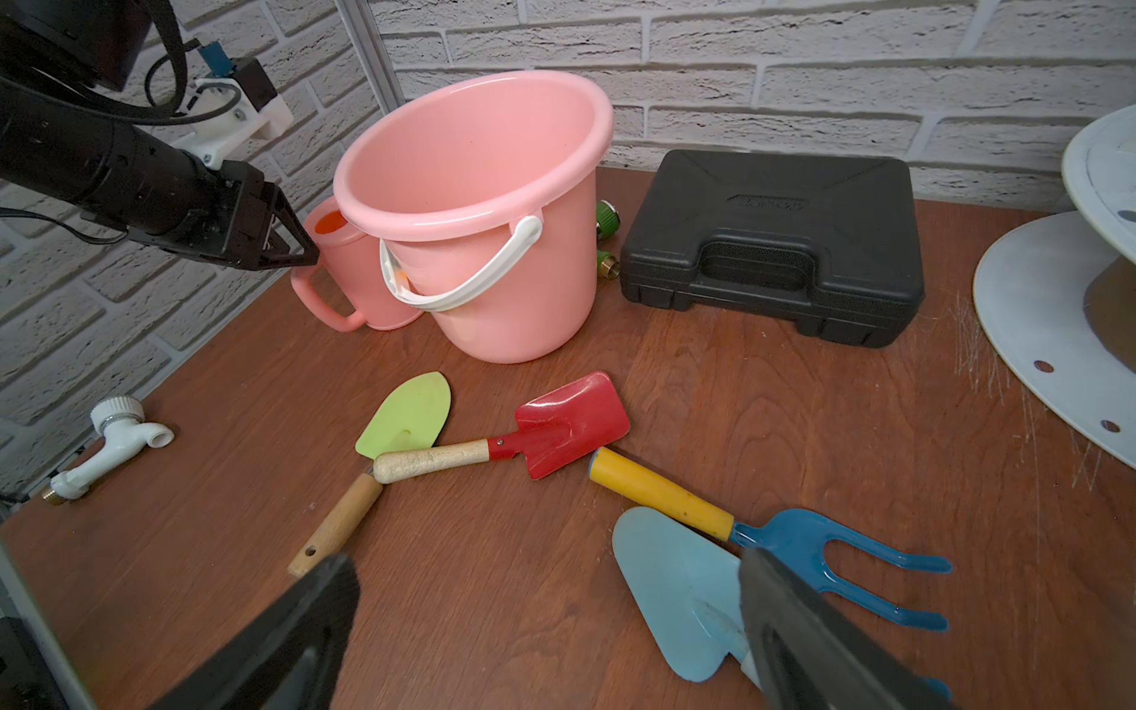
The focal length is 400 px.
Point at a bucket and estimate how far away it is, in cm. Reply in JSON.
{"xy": [467, 178], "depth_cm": 41.0}
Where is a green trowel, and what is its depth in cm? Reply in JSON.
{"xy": [404, 427], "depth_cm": 38.1}
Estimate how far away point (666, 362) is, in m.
0.371
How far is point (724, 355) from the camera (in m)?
0.363
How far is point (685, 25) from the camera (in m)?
0.463
